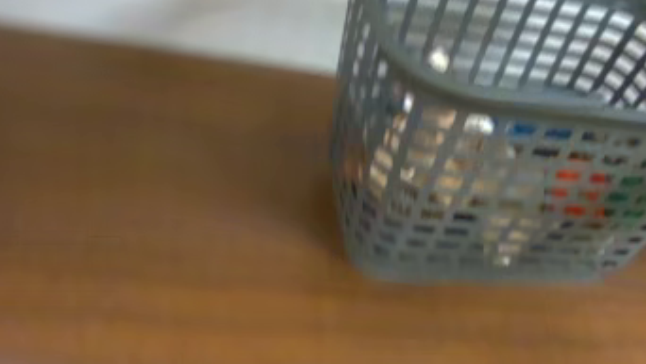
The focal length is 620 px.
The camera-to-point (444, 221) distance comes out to 570 mm.
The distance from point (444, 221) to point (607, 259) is 232 mm.
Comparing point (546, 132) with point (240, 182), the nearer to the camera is point (546, 132).
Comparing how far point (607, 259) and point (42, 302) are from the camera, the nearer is point (42, 302).
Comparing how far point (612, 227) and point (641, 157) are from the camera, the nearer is point (641, 157).
